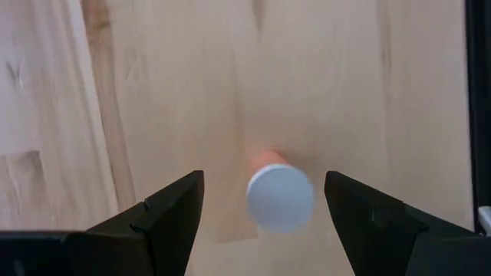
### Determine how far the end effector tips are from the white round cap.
Approximately 0.5 in.

